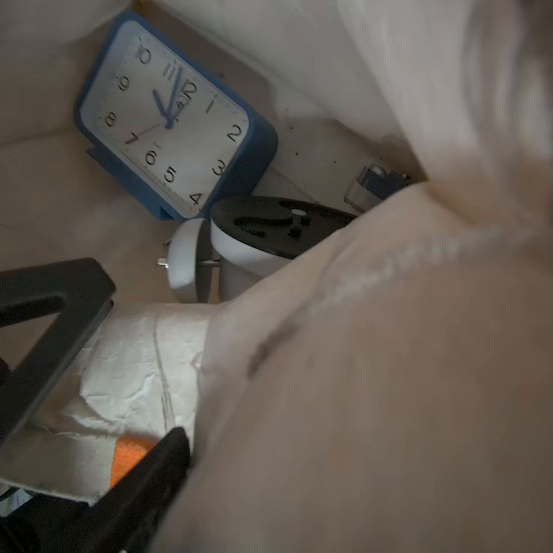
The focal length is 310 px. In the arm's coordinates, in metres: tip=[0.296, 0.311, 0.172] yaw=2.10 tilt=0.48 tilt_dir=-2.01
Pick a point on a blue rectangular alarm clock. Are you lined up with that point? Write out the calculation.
Blue rectangular alarm clock: pixel (178, 124)
Where the gripper would land: (371, 335)
Error right in the image ≈ -0.154 m
Error up in the image ≈ 0.149 m
Image right, in the arm's axes = (cos(yaw), sin(yaw)) = (cos(2.10), sin(2.10)) = (-0.505, 0.863)
Image up, in the arm's axes = (-sin(yaw), cos(yaw)) = (-0.863, -0.505)
Move = error right · image right + error up · image up = -0.154 · (-0.505, 0.863) + 0.149 · (-0.863, -0.505) = (-0.051, -0.208) m
New position = tip + move = (0.296, 0.311) + (-0.051, -0.208) = (0.245, 0.103) m
Length of the move = √((-0.051)² + (-0.208)²) = 0.214 m
Lined up (within 0.02 m)? 0.214 ≥ 0.02, so no
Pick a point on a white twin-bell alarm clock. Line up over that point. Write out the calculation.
White twin-bell alarm clock: pixel (245, 259)
Where the gripper would land: (371, 335)
Error right in the image ≈ -0.049 m
Error up in the image ≈ 0.053 m
Image right, in the arm's axes = (cos(yaw), sin(yaw)) = (cos(2.10), sin(2.10)) = (-0.505, 0.863)
Image up, in the arm's axes = (-sin(yaw), cos(yaw)) = (-0.863, -0.505)
Move = error right · image right + error up · image up = -0.049 · (-0.505, 0.863) + 0.053 · (-0.863, -0.505) = (-0.021, -0.069) m
New position = tip + move = (0.296, 0.311) + (-0.021, -0.069) = (0.275, 0.242) m
Length of the move = √((-0.021)² + (-0.069)²) = 0.072 m
Lined up to begin with (within 0.02 m)? 0.072 ≥ 0.02, so no
